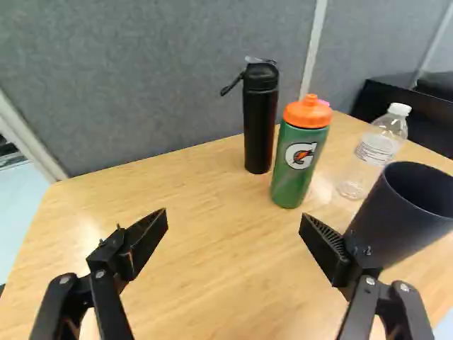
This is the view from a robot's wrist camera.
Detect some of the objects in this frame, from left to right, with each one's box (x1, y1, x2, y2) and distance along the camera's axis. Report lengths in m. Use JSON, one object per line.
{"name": "black water bottle", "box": [220, 58, 279, 174], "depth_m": 0.308}
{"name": "green gatorade bottle", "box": [270, 94, 332, 208], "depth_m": 0.245}
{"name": "clear plastic bottle", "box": [337, 103, 411, 200], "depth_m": 0.290}
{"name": "dark gray cup", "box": [344, 162, 453, 268], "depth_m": 0.163}

